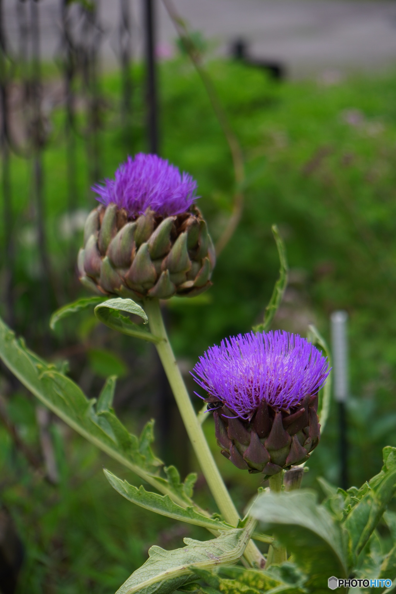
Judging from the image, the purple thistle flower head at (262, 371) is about 0.108 metres long.
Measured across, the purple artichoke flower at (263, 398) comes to 0.114 metres.
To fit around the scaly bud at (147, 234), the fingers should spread 0.114 metres.
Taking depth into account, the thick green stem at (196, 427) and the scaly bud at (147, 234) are 0.180 metres apart.
